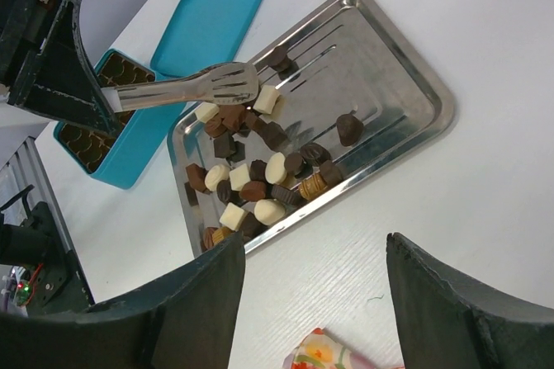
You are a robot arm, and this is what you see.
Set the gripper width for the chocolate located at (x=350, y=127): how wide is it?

Approx. 3.0 cm

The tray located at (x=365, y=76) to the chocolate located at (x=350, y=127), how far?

Approx. 7.6 cm

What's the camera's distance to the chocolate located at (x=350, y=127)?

Approx. 39.4 cm

